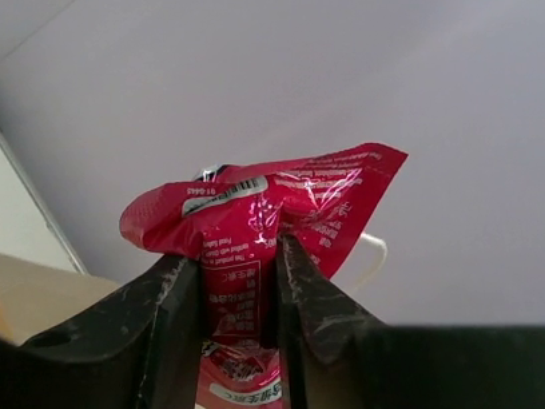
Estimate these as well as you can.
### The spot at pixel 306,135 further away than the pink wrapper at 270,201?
yes

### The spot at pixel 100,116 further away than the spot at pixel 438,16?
yes

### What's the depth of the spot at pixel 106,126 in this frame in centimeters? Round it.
60 centimeters

